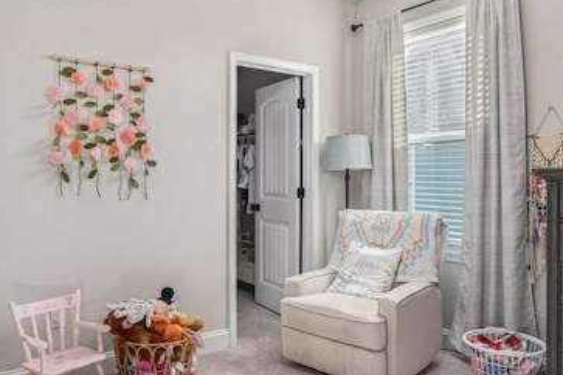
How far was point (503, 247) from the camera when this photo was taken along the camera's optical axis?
305 cm

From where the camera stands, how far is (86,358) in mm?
2506

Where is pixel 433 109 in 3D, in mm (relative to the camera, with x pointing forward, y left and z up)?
(3579, -1098, 570)

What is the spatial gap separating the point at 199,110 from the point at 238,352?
66.0 inches

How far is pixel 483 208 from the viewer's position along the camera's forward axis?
10.4 ft

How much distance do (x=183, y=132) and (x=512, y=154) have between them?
81.8 inches

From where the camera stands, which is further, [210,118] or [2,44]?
[210,118]

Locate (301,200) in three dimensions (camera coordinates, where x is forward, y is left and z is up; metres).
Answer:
(4.11, -0.17, -0.11)

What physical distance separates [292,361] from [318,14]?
2.66 m

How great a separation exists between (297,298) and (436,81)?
1833 mm

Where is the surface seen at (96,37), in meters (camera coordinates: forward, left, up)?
(2.91, 1.11, 0.90)

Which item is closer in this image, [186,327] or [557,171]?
[557,171]

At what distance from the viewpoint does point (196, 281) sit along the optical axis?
3.36 metres

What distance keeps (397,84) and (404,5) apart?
608 mm

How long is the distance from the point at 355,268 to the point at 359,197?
3.24 feet

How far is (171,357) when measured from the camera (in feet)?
8.84

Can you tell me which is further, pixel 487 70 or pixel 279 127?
pixel 279 127

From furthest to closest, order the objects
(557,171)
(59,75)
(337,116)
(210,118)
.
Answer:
1. (337,116)
2. (210,118)
3. (59,75)
4. (557,171)

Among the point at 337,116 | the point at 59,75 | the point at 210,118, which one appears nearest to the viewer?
the point at 59,75

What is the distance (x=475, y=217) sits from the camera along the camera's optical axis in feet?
10.4

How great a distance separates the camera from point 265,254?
4.60 m

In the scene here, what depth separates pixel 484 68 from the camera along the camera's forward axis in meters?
3.18

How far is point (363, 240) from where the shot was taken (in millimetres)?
3477
